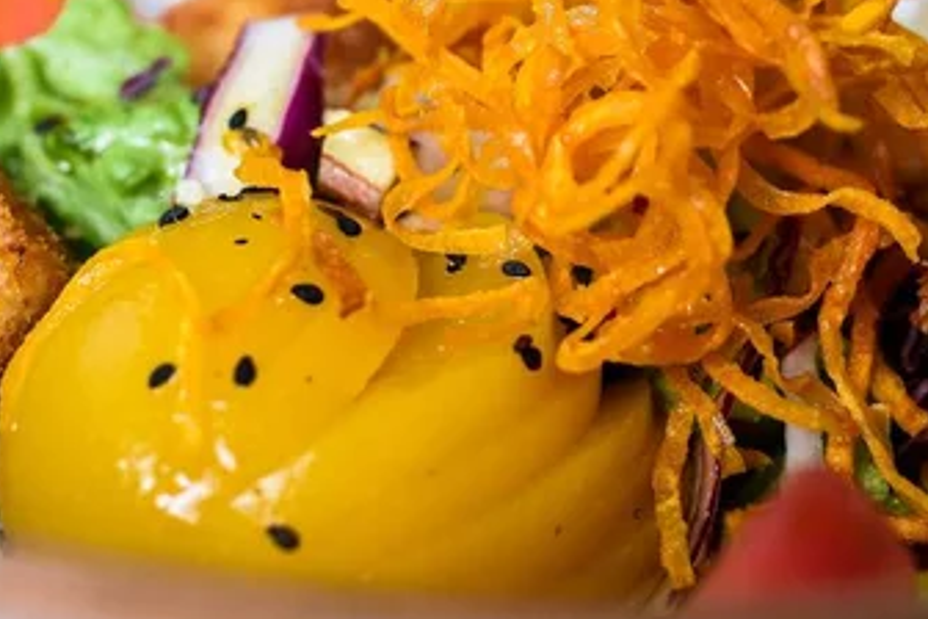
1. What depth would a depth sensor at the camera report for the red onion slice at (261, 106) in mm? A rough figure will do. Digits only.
296
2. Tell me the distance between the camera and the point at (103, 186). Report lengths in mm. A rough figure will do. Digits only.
300
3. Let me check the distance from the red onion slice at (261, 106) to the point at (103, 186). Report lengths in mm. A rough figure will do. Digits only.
19
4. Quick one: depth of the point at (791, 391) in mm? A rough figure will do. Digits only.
265
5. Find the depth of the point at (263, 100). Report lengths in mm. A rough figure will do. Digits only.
297
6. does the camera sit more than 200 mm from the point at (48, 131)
Yes
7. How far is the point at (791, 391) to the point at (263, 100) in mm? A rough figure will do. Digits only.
68
